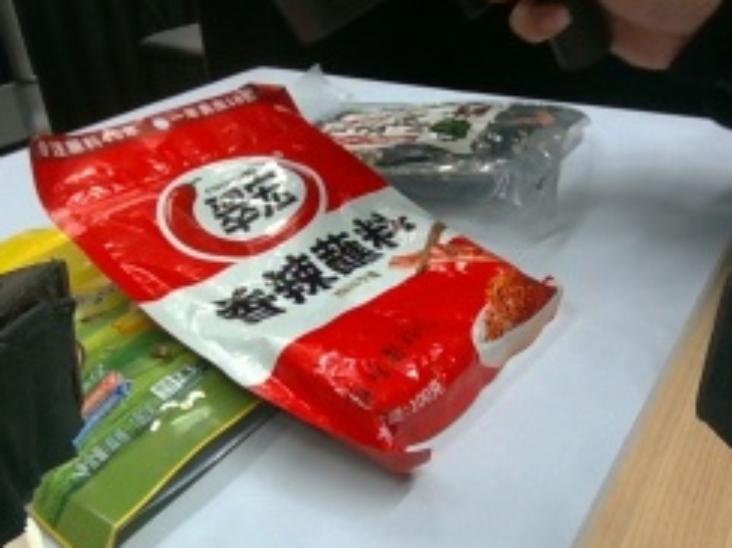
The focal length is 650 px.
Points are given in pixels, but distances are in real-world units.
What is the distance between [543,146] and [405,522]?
251 millimetres

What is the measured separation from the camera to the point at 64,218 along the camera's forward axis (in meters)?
0.264

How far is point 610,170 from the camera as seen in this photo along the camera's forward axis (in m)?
0.430

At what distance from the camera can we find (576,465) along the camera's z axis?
0.727 feet

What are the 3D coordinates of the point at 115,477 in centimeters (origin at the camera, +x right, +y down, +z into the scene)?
(-7.8, 6.3, 19.8)

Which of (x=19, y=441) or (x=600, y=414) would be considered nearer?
(x=19, y=441)

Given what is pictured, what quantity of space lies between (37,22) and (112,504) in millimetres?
2248

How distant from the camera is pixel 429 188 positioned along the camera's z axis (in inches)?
14.71

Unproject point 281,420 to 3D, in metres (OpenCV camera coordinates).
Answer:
(-0.032, 0.054, 0.241)

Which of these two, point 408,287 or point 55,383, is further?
point 408,287

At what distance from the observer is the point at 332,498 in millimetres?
211

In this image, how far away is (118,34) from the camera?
218.5 centimetres

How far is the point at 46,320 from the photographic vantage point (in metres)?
0.079

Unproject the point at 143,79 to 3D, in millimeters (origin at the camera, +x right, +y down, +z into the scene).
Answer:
(-803, -699, 2287)

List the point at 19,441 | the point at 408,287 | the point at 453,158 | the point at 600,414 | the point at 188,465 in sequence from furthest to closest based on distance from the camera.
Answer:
the point at 453,158
the point at 408,287
the point at 600,414
the point at 188,465
the point at 19,441

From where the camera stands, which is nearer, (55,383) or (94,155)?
(55,383)

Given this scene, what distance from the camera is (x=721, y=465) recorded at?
247 millimetres

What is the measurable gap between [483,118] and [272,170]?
164 millimetres

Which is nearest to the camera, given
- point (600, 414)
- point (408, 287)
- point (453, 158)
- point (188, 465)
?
point (188, 465)

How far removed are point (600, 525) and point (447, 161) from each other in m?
0.213

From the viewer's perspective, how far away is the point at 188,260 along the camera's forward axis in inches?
10.55

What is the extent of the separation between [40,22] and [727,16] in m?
2.235

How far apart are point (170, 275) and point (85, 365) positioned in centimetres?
4.8
